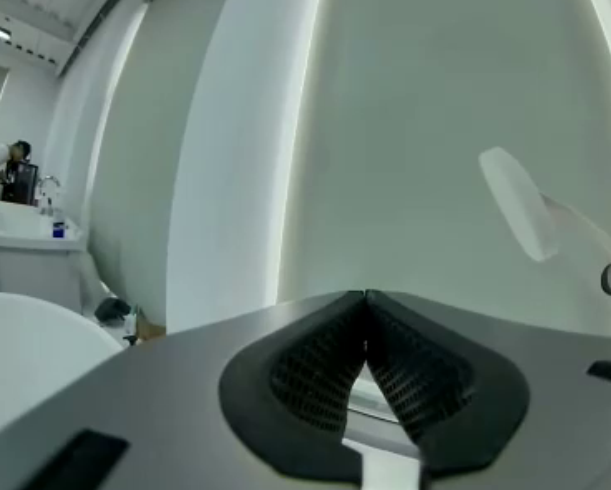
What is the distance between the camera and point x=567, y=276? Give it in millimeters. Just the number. 350
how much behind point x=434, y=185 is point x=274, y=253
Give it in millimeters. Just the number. 220
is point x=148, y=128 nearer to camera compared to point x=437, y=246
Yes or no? No
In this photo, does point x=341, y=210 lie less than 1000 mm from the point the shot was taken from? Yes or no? Yes
